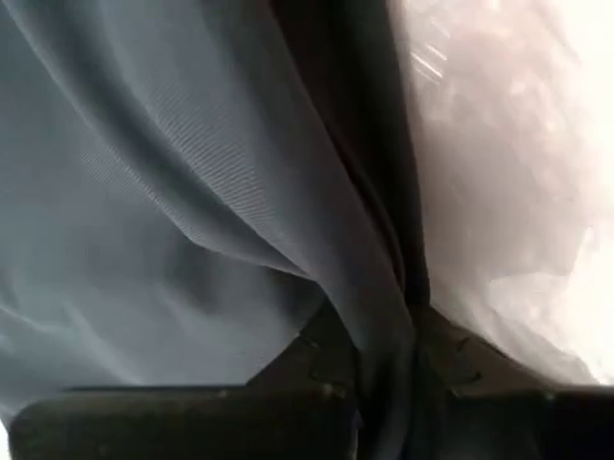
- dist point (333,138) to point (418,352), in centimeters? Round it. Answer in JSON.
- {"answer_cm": 5}
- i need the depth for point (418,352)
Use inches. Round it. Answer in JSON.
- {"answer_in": 3}
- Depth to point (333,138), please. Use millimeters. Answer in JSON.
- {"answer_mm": 87}
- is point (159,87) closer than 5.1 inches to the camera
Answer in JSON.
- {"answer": true}
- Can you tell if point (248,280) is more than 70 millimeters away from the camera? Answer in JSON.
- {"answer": true}
